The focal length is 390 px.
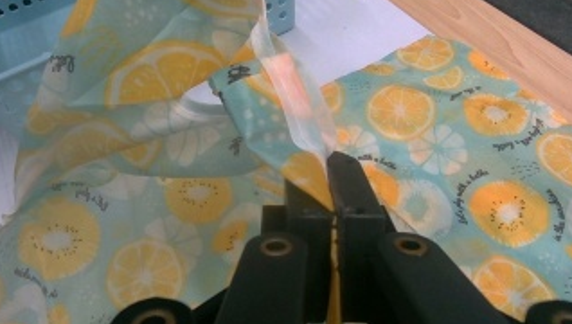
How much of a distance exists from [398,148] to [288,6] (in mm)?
170

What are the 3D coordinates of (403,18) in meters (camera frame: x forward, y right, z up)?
(0.383, 0.116, 0.140)

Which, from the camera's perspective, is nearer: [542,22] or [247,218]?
[247,218]

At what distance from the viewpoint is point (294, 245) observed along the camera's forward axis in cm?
7.3

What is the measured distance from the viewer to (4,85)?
0.269 metres

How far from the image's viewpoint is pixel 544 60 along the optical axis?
359mm

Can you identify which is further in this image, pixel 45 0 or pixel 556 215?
pixel 45 0

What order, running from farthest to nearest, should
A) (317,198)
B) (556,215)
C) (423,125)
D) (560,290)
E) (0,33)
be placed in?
(0,33)
(423,125)
(556,215)
(560,290)
(317,198)

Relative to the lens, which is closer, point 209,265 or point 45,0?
point 209,265

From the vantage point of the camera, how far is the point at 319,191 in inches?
3.55

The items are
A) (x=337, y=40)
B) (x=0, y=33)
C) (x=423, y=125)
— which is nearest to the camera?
(x=423, y=125)

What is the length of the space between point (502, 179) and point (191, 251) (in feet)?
0.730

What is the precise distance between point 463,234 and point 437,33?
0.227 m

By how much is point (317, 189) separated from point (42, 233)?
26.2 cm

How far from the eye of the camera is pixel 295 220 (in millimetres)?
82

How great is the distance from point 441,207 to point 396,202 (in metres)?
0.030

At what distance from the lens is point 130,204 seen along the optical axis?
0.944 ft

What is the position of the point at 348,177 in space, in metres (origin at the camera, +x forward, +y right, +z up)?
(0.095, 0.015, -0.004)

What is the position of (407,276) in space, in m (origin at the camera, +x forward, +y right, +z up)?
(0.063, 0.020, -0.018)

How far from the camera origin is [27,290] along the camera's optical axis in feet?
0.859

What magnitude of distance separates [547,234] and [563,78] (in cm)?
17.2

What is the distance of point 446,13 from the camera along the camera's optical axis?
0.410 meters

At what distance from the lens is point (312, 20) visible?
0.392 metres
